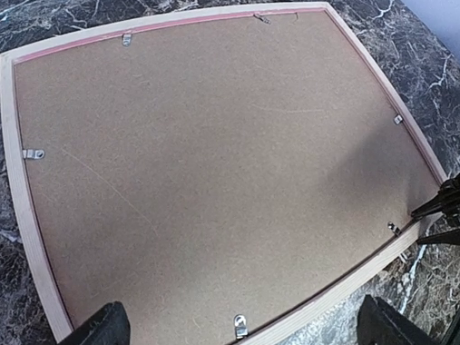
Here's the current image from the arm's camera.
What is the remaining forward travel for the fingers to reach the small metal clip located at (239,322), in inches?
around 3.3 inches
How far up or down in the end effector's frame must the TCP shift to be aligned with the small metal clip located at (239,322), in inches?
4.7 inches down
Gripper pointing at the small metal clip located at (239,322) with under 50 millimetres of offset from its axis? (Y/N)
N
